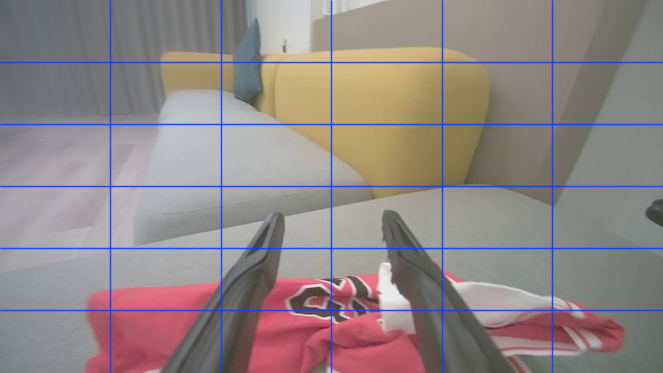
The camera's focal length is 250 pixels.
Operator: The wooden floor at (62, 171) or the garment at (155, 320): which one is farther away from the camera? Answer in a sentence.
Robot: Looking at the wooden floor at (62, 171) and the garment at (155, 320), the one further back is the wooden floor.
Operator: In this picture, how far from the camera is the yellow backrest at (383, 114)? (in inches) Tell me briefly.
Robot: The depth of the yellow backrest at (383, 114) is 26.9 inches.
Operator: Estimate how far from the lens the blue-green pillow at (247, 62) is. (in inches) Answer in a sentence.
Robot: The camera sees the blue-green pillow at (247, 62) at a depth of 64.1 inches.
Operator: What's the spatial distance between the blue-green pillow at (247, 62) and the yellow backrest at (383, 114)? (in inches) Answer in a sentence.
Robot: Between the blue-green pillow at (247, 62) and the yellow backrest at (383, 114), the distance is 52.7 inches.
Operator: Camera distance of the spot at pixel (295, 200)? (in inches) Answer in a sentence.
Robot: The camera sees the spot at pixel (295, 200) at a depth of 23.4 inches.
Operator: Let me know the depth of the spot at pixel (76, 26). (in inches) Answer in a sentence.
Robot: The distance from the camera to the spot at pixel (76, 26) is 93.4 inches.
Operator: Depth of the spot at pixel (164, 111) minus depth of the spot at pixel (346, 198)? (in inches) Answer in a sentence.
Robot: The additional distance from the camera to the spot at pixel (164, 111), beyond the spot at pixel (346, 198), is 31.9 inches.
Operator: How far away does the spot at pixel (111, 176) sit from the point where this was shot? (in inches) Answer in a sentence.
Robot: The camera sees the spot at pixel (111, 176) at a depth of 53.7 inches.
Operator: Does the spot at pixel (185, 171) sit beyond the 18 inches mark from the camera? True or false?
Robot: True.
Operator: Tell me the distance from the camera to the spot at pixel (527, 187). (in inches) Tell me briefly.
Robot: The depth of the spot at pixel (527, 187) is 26.6 inches.
